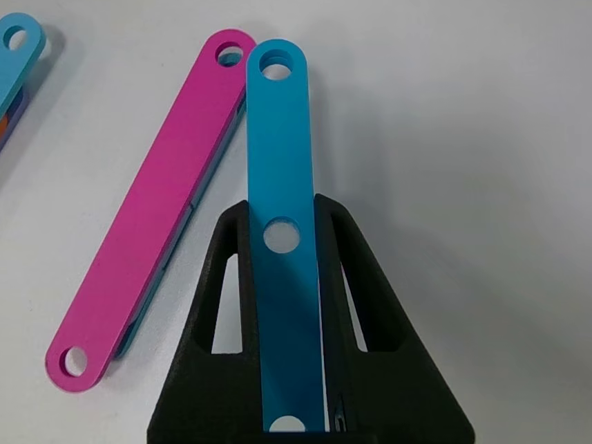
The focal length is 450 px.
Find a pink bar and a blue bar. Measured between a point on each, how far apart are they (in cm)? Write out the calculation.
Pink bar: at (146, 214), depth ≈ 14.5 cm
Blue bar: at (278, 132), depth ≈ 12.9 cm
Difference across the image ≈ 4.7 cm
Depth difference = 14.5 - 12.9 = 1.6 cm
Straight-line distance = √(difference across the image² + depth difference²) = √(4.7² + 1.6²) = 5.0 cm
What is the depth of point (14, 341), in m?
0.16
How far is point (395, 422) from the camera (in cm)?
7.1
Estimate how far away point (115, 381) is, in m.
0.15
